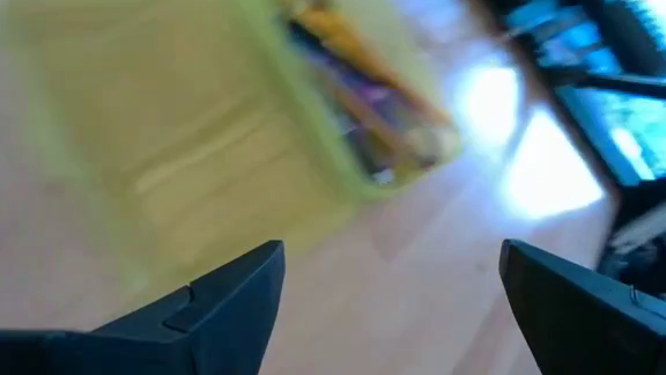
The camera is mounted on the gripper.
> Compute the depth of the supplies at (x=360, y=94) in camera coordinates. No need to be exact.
roughly 33 cm
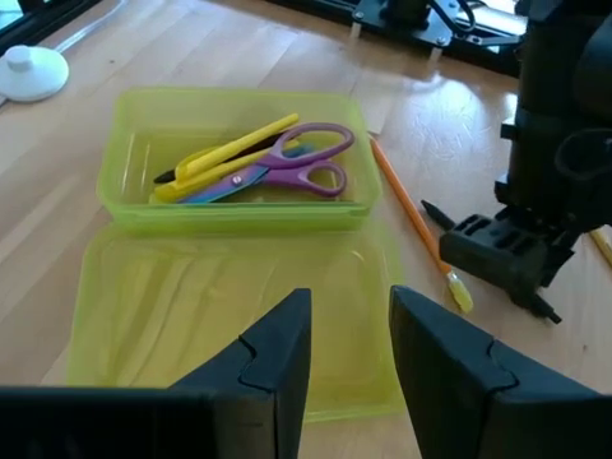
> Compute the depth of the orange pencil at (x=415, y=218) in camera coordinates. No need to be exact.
roughly 37 cm
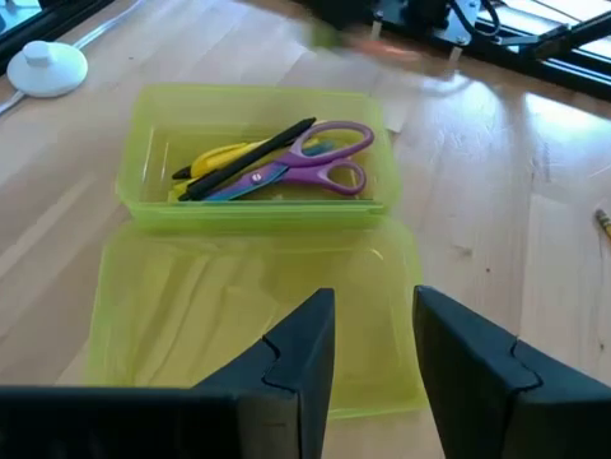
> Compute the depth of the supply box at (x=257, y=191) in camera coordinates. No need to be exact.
roughly 36 cm
